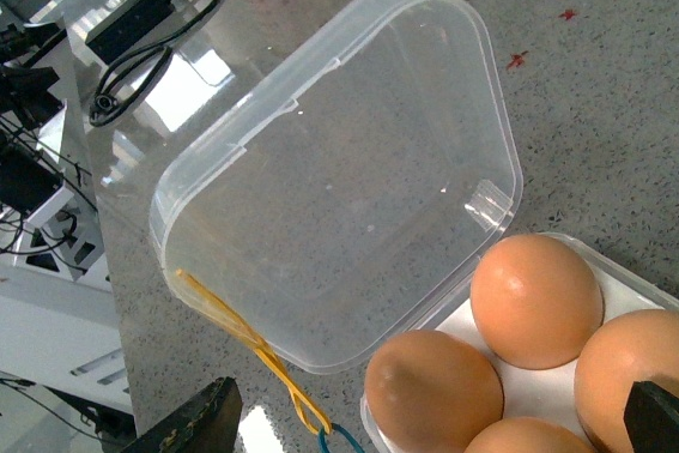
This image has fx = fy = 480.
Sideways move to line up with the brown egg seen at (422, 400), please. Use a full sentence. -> The sideways correction needed to align the end effector with the brown egg seen at (422, 400) is 0.4 centimeters right.
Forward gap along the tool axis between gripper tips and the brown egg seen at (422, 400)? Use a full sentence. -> For the fingertips to be even with the brown egg seen at (422, 400), the arm must advance 3.5 centimeters.
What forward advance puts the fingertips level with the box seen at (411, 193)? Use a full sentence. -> The along-axis distance from the fingertips to the box seen at (411, 193) works out to 19.6 centimeters.
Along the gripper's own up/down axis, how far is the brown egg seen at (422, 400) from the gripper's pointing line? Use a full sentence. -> In tool coordinates, the vertical delta from the gripper's pointing axis to the brown egg seen at (422, 400) is 3.5 centimeters down.
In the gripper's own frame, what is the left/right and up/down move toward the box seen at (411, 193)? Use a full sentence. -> The in-plane displacement from the gripper axis to the box seen at (411, 193) amounts to 0.8 centimeters right and 2.4 centimeters down.
